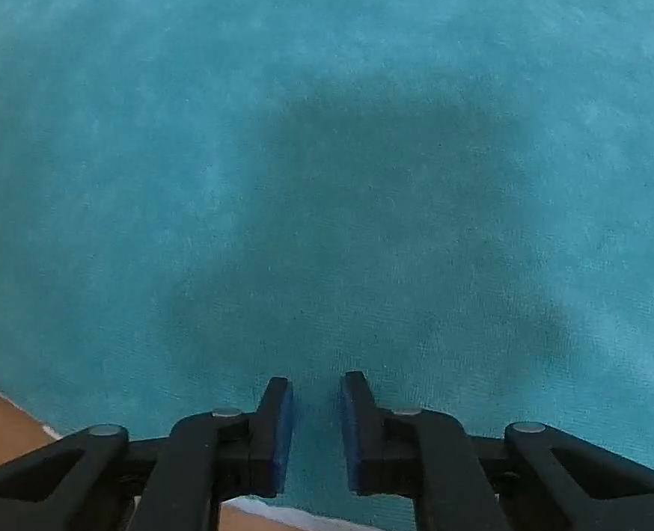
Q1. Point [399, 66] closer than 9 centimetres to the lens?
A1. No

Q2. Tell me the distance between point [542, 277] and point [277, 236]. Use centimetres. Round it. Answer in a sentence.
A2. The direct distance between point [542, 277] and point [277, 236] works out to 8 centimetres.

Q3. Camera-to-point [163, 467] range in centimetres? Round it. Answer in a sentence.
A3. The camera sees point [163, 467] at a depth of 8 centimetres.

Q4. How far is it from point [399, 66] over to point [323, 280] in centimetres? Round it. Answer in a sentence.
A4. Measured in 3D, the distance from point [399, 66] to point [323, 280] is 8 centimetres.

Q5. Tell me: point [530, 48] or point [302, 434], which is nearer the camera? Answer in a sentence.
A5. Of point [530, 48] and point [302, 434], the lower depth value goes to point [302, 434].

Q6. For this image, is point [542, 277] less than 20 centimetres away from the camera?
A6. Yes

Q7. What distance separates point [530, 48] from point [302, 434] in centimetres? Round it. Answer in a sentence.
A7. From point [530, 48] to point [302, 434] it is 15 centimetres.

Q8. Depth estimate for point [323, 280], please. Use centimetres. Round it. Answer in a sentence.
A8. In this image, the depth of point [323, 280] is roughly 16 centimetres.

